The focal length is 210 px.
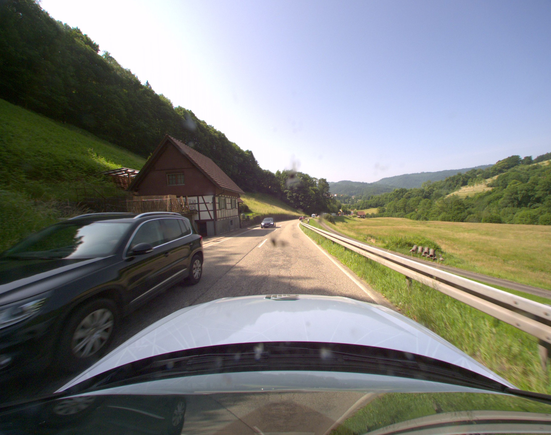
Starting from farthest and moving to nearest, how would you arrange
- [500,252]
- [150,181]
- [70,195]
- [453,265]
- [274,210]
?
[274,210] → [500,252] → [453,265] → [150,181] → [70,195]

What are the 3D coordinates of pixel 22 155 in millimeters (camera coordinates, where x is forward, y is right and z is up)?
(13414, -16720, 3909)

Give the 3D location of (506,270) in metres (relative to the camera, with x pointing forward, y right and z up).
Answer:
(32.24, 35.45, -8.34)

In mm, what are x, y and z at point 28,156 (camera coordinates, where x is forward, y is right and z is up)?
(13408, -16317, 3856)

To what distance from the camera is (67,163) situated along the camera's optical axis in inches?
644

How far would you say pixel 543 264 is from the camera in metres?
34.5

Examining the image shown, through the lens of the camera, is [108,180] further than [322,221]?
No

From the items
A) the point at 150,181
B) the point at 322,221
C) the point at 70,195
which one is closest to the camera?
the point at 70,195

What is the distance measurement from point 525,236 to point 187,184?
93.2 metres

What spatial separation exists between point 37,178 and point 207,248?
1623cm

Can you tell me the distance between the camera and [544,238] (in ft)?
183

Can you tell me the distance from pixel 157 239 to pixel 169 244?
441mm

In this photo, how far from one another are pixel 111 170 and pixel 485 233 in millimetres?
102613

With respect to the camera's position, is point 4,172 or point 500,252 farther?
point 500,252

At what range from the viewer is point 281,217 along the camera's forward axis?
68427mm

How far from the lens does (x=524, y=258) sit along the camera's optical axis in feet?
125

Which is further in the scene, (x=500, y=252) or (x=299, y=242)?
(x=500, y=252)

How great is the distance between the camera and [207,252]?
17.9 ft

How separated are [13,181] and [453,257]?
53346mm

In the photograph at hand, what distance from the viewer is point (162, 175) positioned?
17585 millimetres

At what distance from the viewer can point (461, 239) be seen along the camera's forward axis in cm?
5770

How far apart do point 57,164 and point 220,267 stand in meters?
18.0

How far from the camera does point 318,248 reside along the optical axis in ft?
32.9
